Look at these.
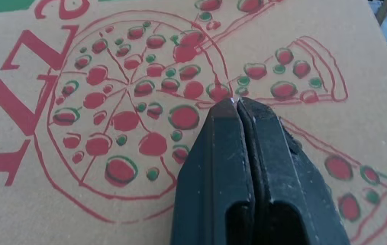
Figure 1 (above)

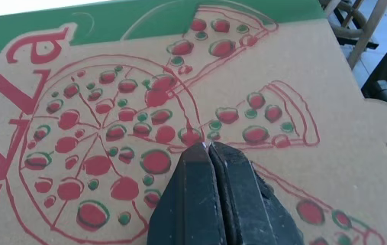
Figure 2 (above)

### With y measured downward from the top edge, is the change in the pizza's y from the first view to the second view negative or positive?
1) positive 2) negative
1

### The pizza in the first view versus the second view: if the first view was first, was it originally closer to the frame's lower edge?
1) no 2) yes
1

